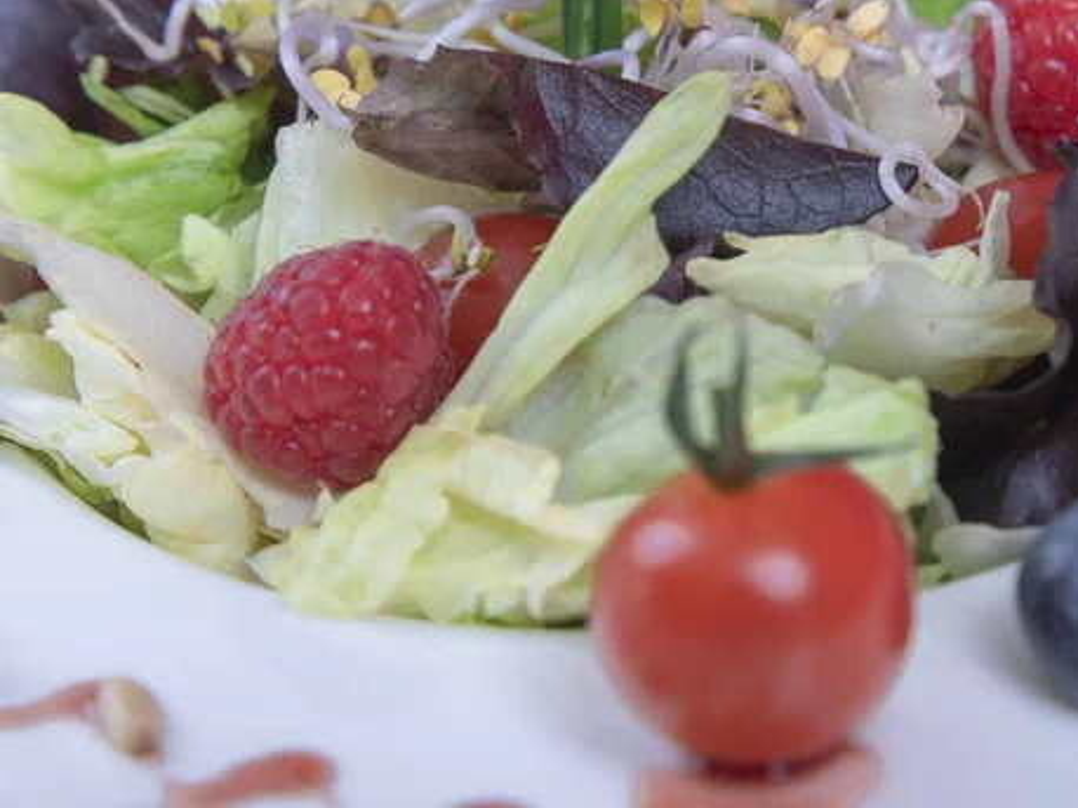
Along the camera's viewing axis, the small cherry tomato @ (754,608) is 7 in out.
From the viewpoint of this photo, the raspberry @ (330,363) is 9 in away.
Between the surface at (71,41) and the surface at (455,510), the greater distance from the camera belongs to the surface at (71,41).
